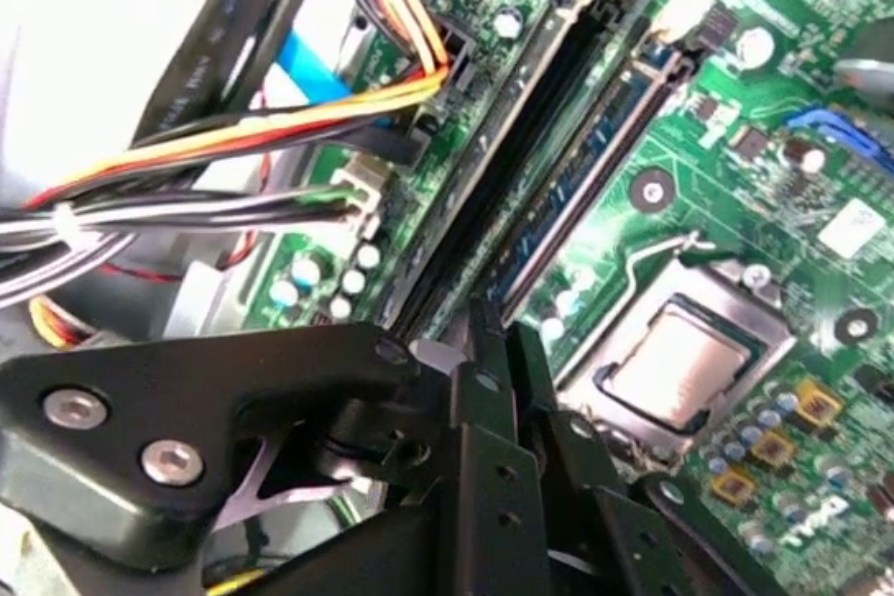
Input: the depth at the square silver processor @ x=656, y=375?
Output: 19.4cm or so.
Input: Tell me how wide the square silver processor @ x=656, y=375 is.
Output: It's about 5.6cm across.
